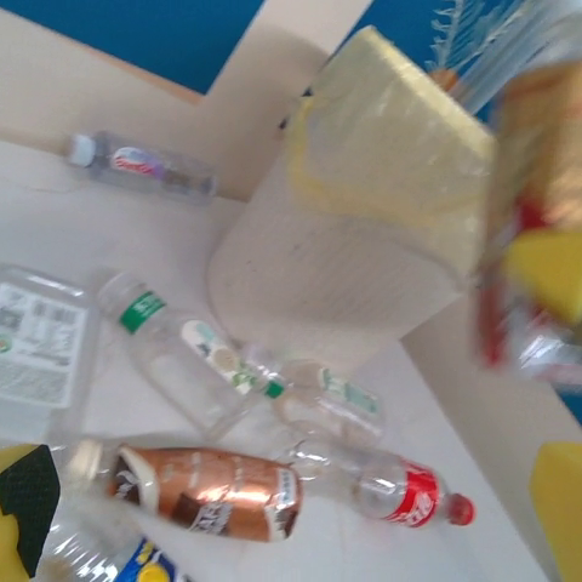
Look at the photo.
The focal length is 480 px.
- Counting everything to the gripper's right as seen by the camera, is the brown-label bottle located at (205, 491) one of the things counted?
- no
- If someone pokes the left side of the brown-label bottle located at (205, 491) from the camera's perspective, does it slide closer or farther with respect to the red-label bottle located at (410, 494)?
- closer
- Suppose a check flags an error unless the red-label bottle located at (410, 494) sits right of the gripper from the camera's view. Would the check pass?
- yes
